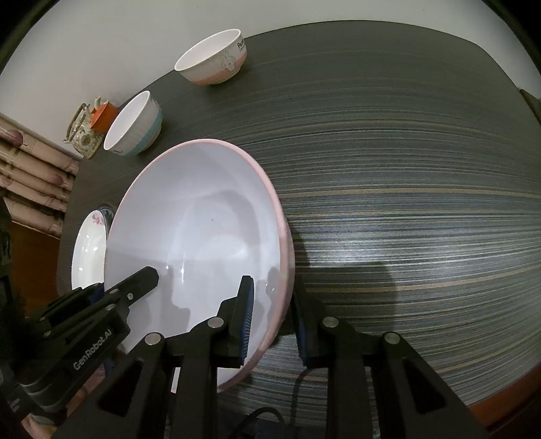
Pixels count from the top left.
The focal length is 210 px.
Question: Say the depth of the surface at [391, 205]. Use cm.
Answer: 14.4

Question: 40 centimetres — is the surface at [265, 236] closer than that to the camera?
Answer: Yes

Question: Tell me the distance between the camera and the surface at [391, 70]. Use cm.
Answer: 16.9

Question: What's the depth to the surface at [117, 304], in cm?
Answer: 10.5

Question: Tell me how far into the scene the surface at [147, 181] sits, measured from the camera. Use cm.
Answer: 14.2

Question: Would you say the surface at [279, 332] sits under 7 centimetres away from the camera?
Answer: No

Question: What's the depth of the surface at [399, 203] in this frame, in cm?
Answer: 14.2

